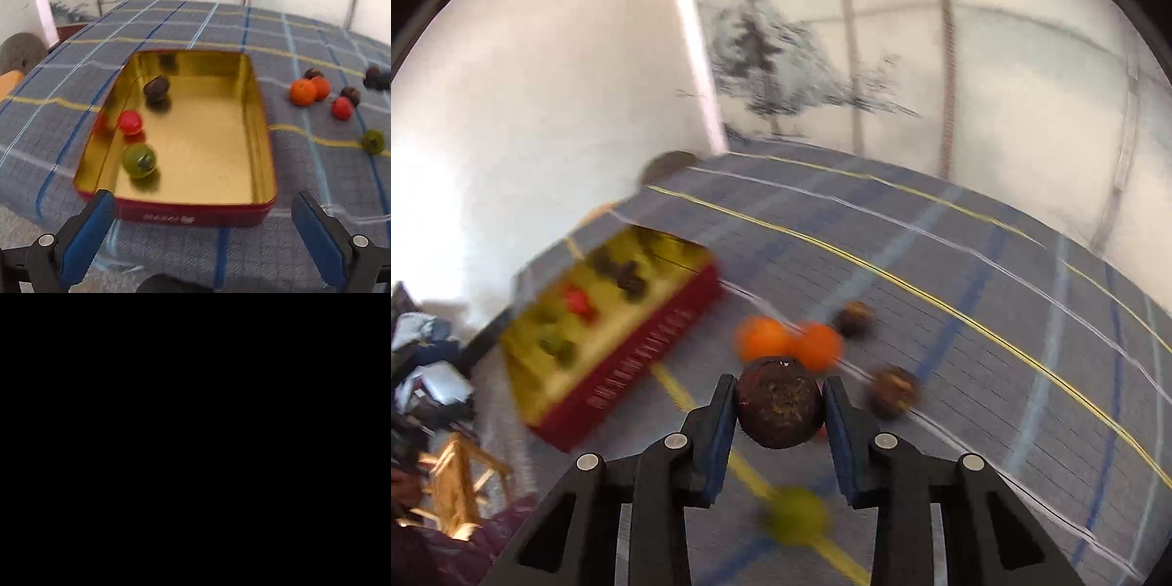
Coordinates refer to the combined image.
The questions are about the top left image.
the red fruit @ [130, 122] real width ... 3.1 centimetres.
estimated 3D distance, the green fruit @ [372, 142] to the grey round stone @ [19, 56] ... 180.1 centimetres.
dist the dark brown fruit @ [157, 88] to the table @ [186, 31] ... 25.0 centimetres.
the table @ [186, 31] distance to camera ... 48.7 centimetres.
